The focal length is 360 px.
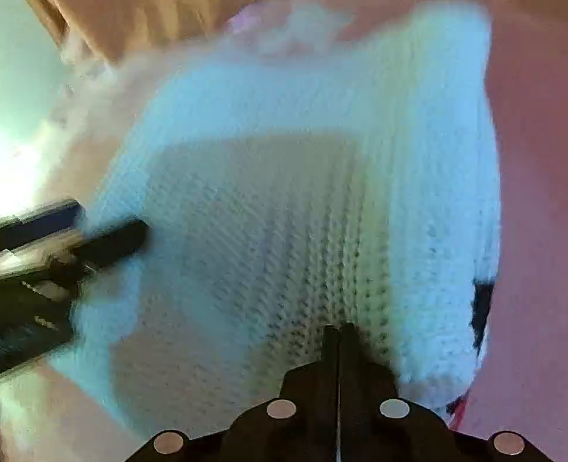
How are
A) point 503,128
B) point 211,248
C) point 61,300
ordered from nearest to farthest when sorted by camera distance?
1. point 61,300
2. point 211,248
3. point 503,128

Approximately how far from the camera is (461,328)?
9.2cm

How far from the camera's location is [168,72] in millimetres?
385

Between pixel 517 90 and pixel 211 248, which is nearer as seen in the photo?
pixel 211 248

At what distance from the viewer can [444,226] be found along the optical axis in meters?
0.10

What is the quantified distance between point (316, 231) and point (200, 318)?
58 millimetres

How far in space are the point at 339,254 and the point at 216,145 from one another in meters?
0.09

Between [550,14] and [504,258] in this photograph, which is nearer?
[504,258]

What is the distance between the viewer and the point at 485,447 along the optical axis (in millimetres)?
56

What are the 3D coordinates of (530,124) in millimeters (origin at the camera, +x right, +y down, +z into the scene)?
(165, -77, 199)

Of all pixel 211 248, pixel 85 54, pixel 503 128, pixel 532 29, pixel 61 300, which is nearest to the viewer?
pixel 61 300

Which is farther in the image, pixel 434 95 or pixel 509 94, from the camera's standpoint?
pixel 509 94

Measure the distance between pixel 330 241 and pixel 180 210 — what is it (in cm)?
7.3

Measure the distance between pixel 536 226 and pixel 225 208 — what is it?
6.33 inches

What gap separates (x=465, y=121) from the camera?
4.53 inches

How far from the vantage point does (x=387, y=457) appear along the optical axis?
61 mm

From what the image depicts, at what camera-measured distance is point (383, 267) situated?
10.4cm

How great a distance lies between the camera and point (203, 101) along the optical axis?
18.7 cm

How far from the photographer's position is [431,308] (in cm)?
9.4

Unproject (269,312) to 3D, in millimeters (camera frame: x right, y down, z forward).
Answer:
(-5, 29, 126)

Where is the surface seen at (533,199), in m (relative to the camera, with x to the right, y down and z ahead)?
(0.141, -0.020, 0.171)

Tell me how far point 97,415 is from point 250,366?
0.14 meters

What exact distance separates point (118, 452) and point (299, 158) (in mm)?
194
